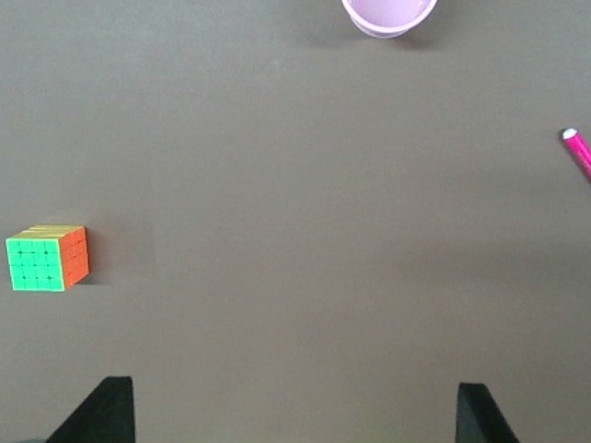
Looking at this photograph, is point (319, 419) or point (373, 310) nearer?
point (373, 310)

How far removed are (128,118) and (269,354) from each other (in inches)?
12.62

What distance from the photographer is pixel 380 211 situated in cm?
61.2

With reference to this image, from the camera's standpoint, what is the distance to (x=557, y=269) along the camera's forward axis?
0.606 metres

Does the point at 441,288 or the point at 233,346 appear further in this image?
the point at 233,346

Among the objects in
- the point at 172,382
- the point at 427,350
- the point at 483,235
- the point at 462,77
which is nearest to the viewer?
the point at 462,77

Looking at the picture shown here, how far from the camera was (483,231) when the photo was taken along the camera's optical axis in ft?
1.984

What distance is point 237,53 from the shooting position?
590 millimetres

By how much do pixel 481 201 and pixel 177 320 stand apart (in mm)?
382

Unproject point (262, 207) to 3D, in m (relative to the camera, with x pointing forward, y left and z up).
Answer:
(0.627, 0.036, 0.016)

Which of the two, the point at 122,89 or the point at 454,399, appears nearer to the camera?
the point at 122,89

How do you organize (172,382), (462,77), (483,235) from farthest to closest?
(172,382)
(483,235)
(462,77)

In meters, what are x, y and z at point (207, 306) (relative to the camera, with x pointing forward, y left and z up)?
(0.664, 0.104, -0.101)

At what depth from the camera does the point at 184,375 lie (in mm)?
690

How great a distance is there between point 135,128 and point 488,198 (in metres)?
0.401

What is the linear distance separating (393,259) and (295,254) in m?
0.112

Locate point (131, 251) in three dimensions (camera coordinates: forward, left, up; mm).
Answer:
(658, 192, -35)

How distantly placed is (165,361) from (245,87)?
0.348 meters

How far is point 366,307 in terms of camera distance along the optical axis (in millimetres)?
642

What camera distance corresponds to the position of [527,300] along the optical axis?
0.618 m

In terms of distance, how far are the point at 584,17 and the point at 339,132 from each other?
0.280 metres

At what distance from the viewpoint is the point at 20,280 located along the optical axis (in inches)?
24.47

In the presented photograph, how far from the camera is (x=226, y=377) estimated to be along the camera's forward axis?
0.685m
